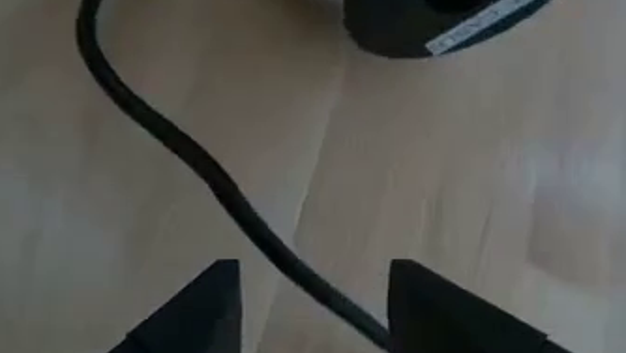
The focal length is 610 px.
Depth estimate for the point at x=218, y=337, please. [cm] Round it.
8 cm
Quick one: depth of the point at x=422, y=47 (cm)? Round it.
18 cm
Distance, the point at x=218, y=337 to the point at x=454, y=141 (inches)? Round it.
6 in
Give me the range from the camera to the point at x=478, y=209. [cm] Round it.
20 cm
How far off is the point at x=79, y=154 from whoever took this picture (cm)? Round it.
13 cm
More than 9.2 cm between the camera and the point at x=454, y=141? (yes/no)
yes
